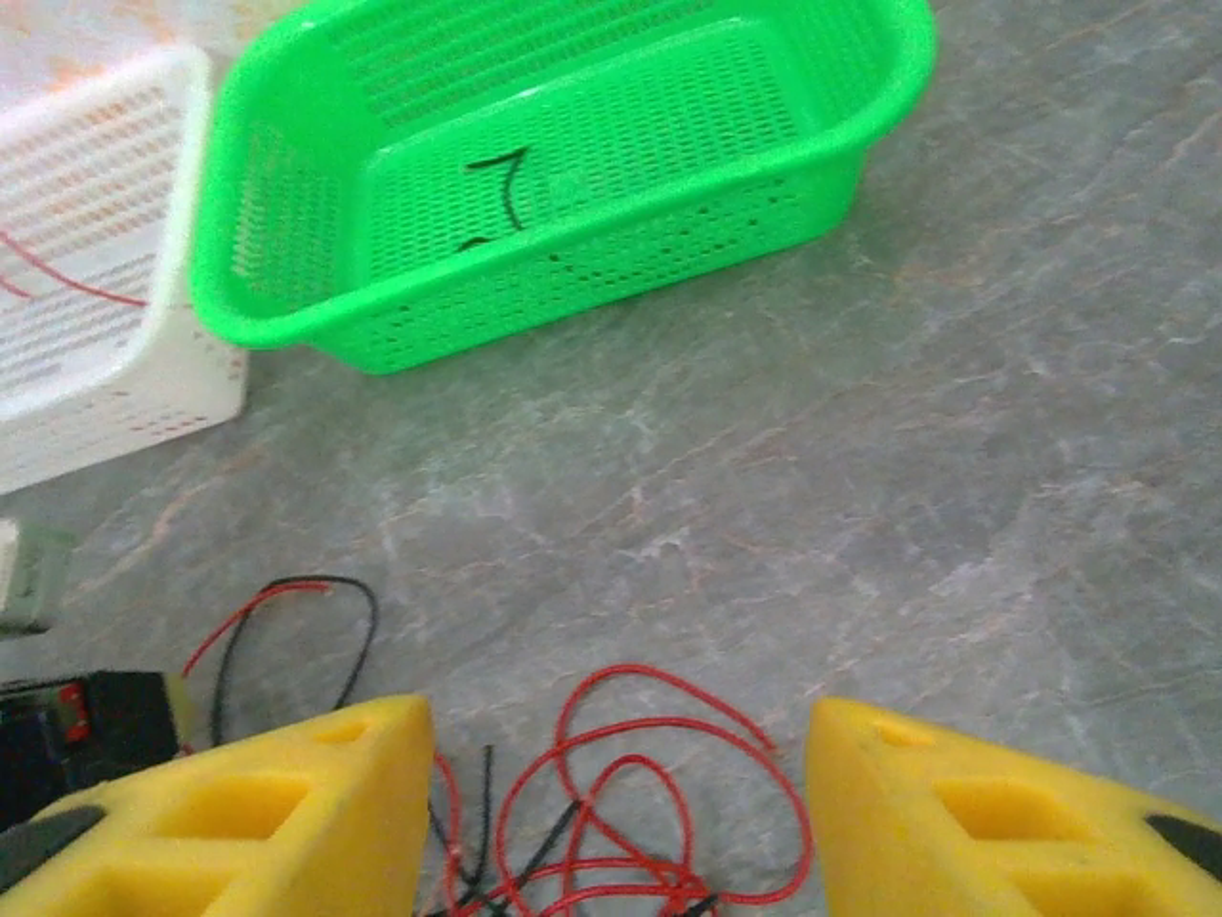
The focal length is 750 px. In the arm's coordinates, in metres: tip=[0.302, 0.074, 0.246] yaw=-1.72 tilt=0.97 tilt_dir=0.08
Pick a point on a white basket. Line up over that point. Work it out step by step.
White basket: at (104, 381)
Where the gripper would land: (806, 801)
Offset right in the picture ≈ -0.295 m
Offset up in the picture ≈ 0.182 m
Picture right, in the arm's axes = (cos(yaw), sin(yaw)) = (cos(-1.72), sin(-1.72)) = (-0.149, -0.989)
Picture up, in the arm's axes = (-sin(yaw), cos(yaw)) = (0.989, -0.149)
Move = offset right × picture right + offset up × picture up = -0.295 × (-0.149, -0.989) + 0.182 × (0.989, -0.149) = (0.224, 0.265) m
Target = tip + move = (0.302, 0.074) + (0.224, 0.265) = (0.526, 0.339) m
Length of the move = √(0.224² + 0.265²) = 0.347 m
Already lined up (within 0.02 m)? 0.347 ≥ 0.02, so no
